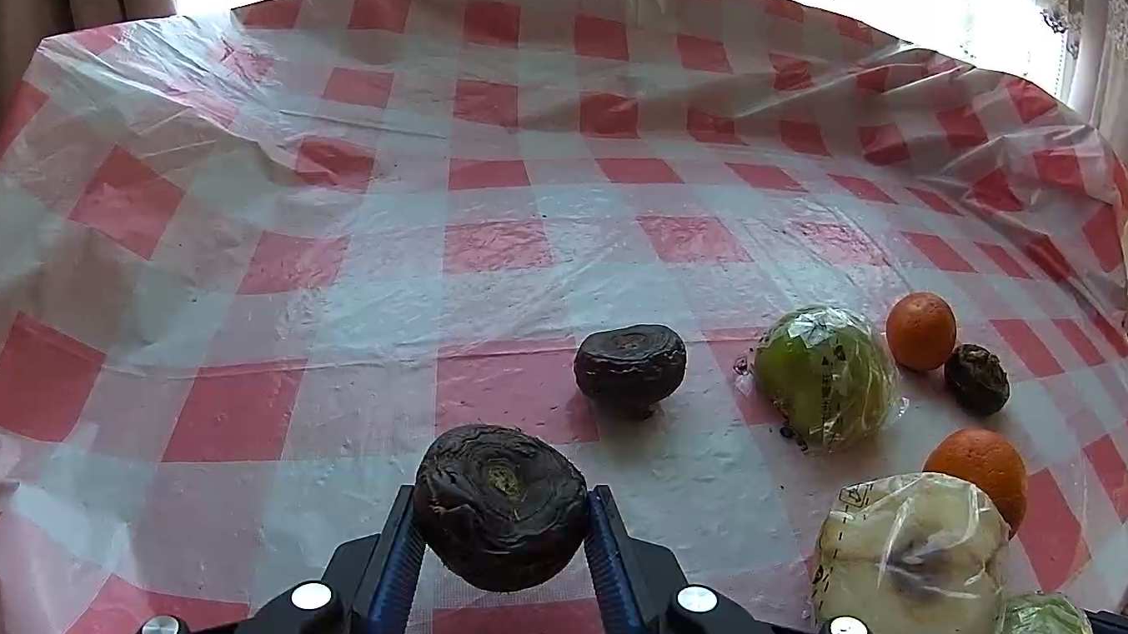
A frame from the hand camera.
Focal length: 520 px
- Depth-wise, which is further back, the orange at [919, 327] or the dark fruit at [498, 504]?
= orange
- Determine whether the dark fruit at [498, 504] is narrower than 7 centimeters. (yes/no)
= yes
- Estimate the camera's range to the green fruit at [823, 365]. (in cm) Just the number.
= 15.3
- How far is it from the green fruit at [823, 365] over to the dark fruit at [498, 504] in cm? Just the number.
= 12.4
